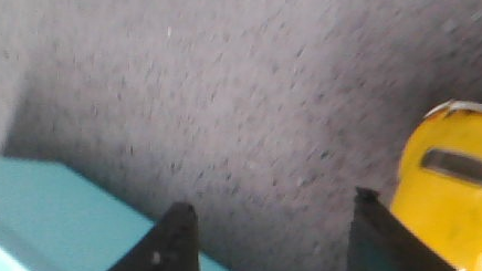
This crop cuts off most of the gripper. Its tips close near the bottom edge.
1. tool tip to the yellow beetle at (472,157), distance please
approximately 0.09 m
